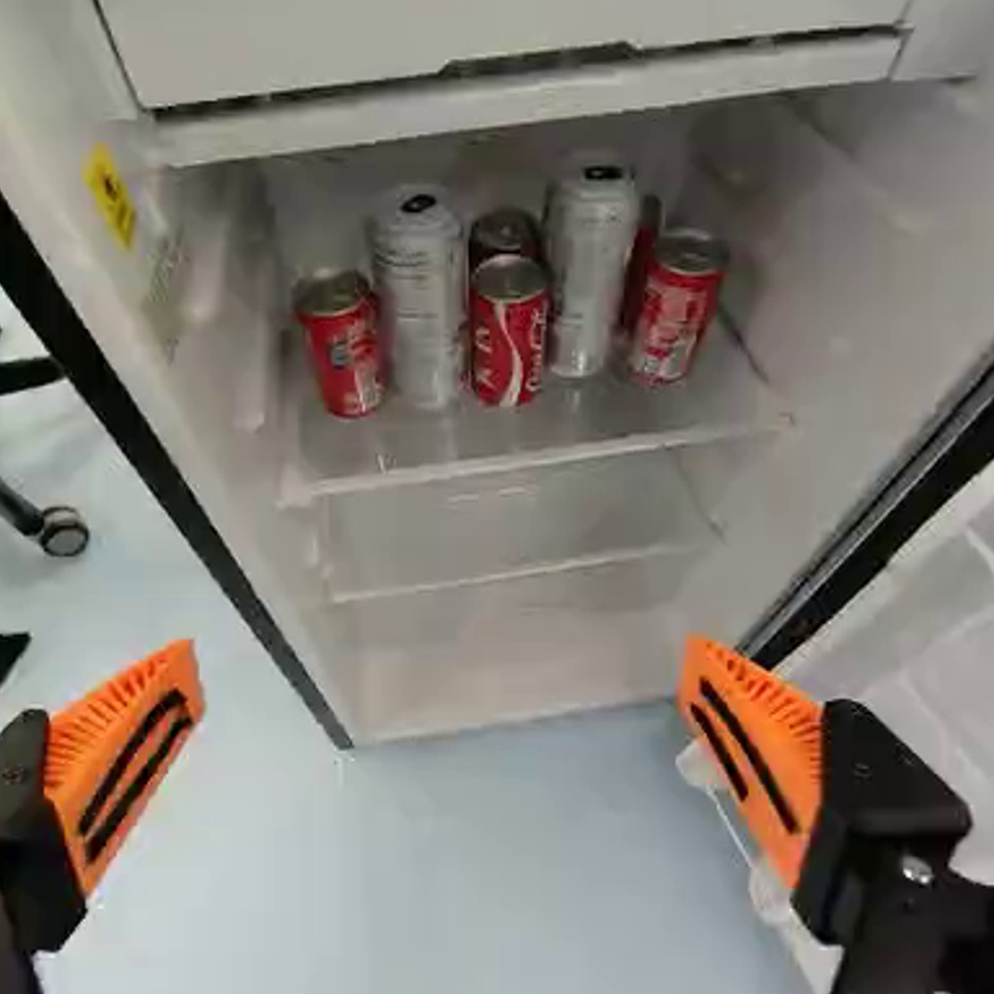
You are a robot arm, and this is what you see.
- length of the outer can at (511, 286): 4.3 inches
- the outer can at (511, 286) width, estimated: 2.1 inches
- the red-and-white can at (689, 260) physical width: 2.2 inches
- lens-to-outer can at (511, 286) distance: 16.9 inches
